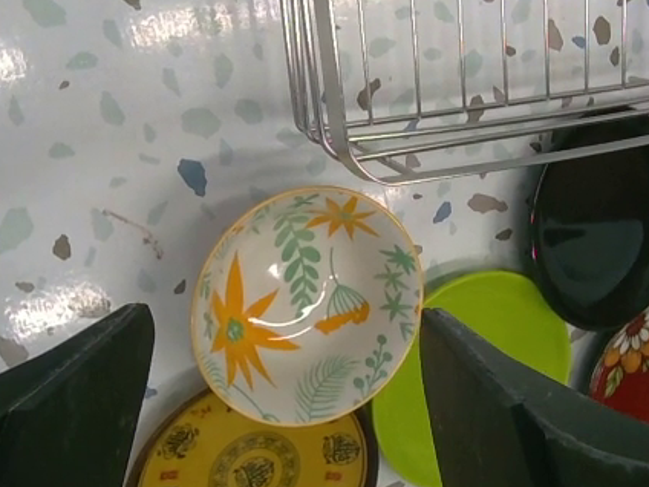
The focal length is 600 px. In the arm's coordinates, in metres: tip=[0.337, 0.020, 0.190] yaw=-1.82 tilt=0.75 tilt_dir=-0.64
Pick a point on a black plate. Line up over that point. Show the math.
Black plate: at (608, 212)
Where the gripper would land: (182, 212)
Offset right in the image ~ 0.293 m
Offset up in the image ~ -0.011 m
Image right, in the arm's axes = (cos(yaw), sin(yaw)) = (cos(-1.82), sin(-1.82)) = (-0.247, -0.969)
Image up, in the arm's axes = (-sin(yaw), cos(yaw)) = (0.969, -0.247)
Move = offset right * image right + offset up * image up = 0.293 * (-0.247, -0.969) + (-0.011) * (0.969, -0.247) = (-0.083, -0.281) m
Target = tip + move = (0.337, 0.020) + (-0.083, -0.281) = (0.254, -0.261) m
Length of the move = sqrt((-0.083)**2 + (-0.281)**2) = 0.293 m
Lined up before moving (within 0.02 m)? 0.293 >= 0.02, so no
